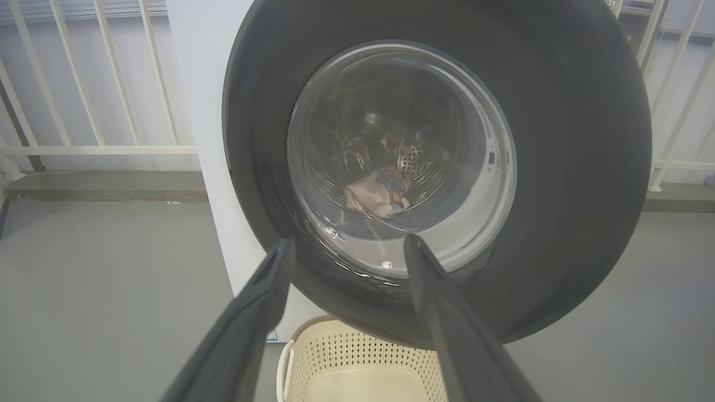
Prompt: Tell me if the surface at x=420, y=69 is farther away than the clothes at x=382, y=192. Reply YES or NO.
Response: NO

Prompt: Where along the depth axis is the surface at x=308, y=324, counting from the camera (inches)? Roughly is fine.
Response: ~19in

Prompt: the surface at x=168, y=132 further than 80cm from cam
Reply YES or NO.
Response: YES

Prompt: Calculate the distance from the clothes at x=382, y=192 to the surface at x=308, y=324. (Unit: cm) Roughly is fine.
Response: ~28cm

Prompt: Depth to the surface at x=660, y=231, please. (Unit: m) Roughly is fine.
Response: ~1.05m

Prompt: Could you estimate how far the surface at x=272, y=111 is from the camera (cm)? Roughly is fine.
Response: ~36cm

